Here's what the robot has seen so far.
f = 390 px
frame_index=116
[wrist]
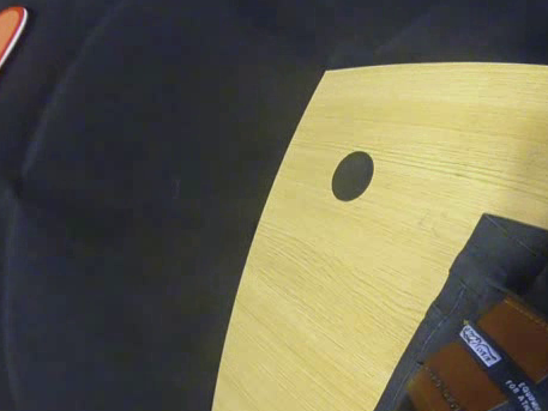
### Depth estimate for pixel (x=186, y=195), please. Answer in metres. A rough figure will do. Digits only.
0.47

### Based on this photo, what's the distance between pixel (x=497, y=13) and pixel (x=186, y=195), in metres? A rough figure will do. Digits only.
0.56

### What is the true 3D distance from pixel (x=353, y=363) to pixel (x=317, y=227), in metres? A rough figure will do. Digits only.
0.16

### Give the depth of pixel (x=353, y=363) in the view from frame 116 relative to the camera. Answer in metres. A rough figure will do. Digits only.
0.30

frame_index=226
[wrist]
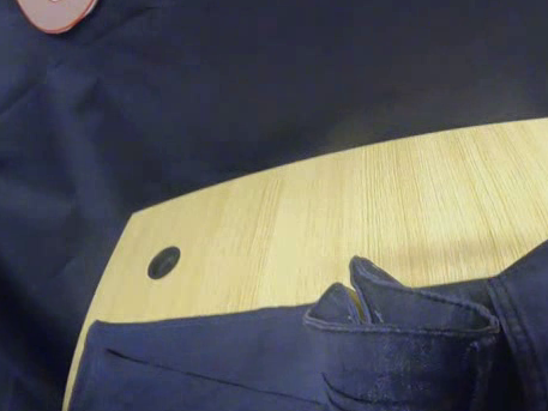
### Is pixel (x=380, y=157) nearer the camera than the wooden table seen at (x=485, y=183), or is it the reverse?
wooden table seen at (x=485, y=183)

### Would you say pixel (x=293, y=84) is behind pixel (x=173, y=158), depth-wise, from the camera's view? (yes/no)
no

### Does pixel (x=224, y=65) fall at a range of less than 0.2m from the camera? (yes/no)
no

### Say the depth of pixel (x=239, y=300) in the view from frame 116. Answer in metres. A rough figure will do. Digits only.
0.50

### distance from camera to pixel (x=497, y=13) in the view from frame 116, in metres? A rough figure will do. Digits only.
0.49

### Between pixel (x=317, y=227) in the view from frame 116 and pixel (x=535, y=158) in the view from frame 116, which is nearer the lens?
pixel (x=535, y=158) in the view from frame 116

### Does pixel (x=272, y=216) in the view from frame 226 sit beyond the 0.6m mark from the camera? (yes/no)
no

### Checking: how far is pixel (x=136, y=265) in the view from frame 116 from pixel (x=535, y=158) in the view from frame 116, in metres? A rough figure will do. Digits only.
0.45

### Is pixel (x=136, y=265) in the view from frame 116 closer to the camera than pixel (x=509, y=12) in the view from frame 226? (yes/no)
no

